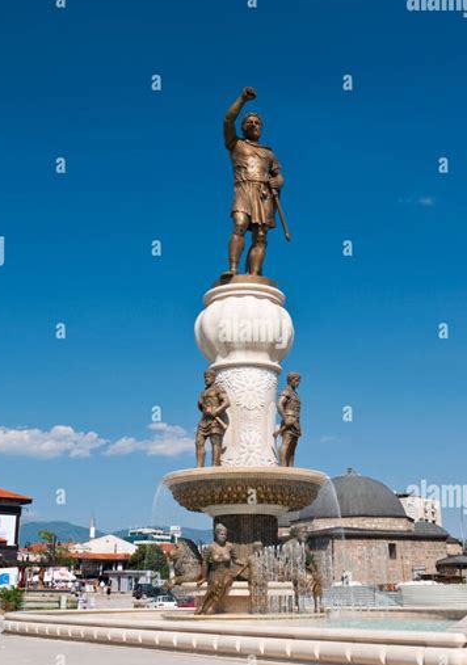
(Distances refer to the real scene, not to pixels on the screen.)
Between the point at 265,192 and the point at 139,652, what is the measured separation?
12.3 metres

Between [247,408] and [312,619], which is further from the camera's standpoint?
[247,408]

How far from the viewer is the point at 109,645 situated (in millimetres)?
13342

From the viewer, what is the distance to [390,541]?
2857 inches

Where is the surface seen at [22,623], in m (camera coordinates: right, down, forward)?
(-4.80, 6.64, 17.53)

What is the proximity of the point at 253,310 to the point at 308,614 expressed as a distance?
23.4 feet

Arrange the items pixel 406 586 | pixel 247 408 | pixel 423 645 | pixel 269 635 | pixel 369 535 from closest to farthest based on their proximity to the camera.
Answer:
pixel 423 645
pixel 269 635
pixel 247 408
pixel 406 586
pixel 369 535

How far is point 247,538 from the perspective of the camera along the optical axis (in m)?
17.2

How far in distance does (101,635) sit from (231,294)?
8.66m

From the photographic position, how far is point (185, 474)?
16.4 metres

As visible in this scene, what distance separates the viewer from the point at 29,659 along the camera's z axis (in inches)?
468

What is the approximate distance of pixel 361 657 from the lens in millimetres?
8654

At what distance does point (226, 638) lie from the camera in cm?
1068

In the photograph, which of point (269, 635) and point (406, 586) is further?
point (406, 586)

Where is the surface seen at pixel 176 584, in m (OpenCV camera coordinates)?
(-1.30, 5.74, 17.49)

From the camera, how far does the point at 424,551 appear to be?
73.9 metres

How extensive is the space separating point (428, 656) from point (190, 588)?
10.2 metres

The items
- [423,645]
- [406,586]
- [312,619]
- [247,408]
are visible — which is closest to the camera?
[423,645]

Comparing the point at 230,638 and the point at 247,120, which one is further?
the point at 247,120

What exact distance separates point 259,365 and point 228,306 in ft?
5.29

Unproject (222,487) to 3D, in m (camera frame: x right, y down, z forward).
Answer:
(-0.23, 3.27, 16.26)

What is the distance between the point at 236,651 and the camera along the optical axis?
1045cm

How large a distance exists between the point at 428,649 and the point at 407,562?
69.0m
